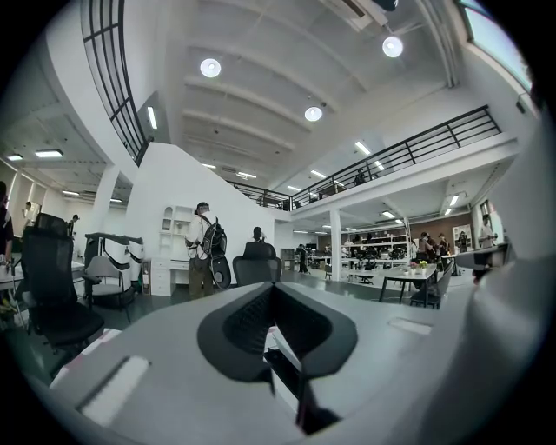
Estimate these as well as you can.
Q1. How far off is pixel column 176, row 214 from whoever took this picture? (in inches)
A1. 103 in

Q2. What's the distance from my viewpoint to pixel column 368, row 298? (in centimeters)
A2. 222 cm

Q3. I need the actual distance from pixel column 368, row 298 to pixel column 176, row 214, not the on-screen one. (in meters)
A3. 4.70 m

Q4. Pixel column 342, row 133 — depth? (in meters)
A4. 4.19 m

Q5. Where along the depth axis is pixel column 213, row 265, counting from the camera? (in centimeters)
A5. 159 cm

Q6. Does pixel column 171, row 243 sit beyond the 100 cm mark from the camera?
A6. yes

